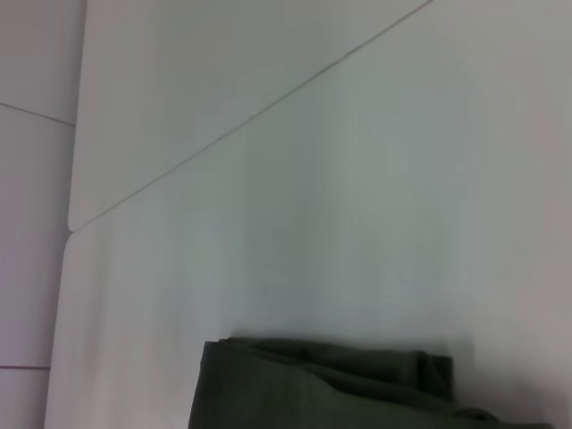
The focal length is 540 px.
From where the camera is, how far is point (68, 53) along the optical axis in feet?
3.13

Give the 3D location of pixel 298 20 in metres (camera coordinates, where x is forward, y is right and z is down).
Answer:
(0.467, 0.005, -0.168)

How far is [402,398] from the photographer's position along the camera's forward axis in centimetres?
26.7

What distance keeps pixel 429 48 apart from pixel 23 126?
28.95 inches

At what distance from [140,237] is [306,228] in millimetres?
297

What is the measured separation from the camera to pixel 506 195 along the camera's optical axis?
0.29 metres

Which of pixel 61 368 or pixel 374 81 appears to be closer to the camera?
pixel 374 81

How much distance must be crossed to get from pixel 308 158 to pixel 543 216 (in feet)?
0.63

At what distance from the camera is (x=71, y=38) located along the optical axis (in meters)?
0.96

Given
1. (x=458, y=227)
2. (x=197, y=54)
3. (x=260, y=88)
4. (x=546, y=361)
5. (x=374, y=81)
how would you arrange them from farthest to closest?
(x=197, y=54)
(x=260, y=88)
(x=374, y=81)
(x=458, y=227)
(x=546, y=361)

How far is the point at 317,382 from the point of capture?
0.31 m

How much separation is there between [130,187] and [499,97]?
50.0 cm

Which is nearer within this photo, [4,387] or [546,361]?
[546,361]

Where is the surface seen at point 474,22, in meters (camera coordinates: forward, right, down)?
(0.327, 0.109, -0.115)

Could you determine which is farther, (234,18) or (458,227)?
(234,18)

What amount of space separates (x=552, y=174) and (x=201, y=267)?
331mm

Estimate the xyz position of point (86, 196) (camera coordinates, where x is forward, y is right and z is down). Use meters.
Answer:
(0.811, -0.306, -0.029)

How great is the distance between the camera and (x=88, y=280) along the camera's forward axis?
74.3cm

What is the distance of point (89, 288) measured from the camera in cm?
73.1

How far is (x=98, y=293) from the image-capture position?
0.70m

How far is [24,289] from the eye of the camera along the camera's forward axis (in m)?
0.82

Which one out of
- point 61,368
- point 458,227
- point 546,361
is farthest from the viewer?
point 61,368

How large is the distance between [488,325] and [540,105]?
0.386 feet
